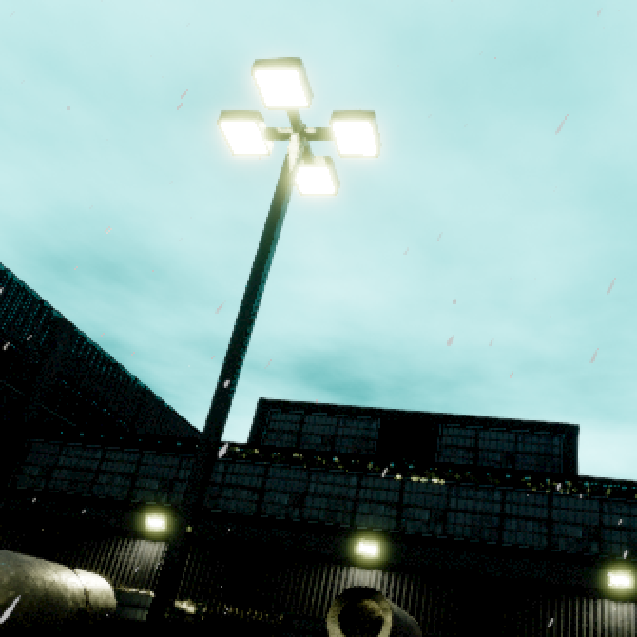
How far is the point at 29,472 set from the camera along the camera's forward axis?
19106 mm

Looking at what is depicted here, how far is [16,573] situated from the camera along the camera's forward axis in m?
11.9

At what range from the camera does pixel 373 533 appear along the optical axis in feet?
50.2

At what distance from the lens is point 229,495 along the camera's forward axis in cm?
1707

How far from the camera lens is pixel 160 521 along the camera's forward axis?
1682 centimetres

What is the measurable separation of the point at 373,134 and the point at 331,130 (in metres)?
0.63

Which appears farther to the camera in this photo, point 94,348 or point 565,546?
point 94,348

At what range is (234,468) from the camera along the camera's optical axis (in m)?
17.4

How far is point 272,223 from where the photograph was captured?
886 cm

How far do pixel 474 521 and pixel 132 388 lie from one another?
25487 mm

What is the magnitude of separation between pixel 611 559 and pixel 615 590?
701 mm

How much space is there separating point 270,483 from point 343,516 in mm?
2298

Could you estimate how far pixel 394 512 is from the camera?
15584mm

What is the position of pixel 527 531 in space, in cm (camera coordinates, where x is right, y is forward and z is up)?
(533, 1442, -545)

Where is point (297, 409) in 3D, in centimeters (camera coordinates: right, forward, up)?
(-59, 2116, -327)

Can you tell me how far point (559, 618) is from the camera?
13.1m

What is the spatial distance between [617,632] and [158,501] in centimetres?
1243

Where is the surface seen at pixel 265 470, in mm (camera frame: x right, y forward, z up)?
(-1394, 17176, -4370)

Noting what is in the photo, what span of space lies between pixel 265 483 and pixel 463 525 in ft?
18.3
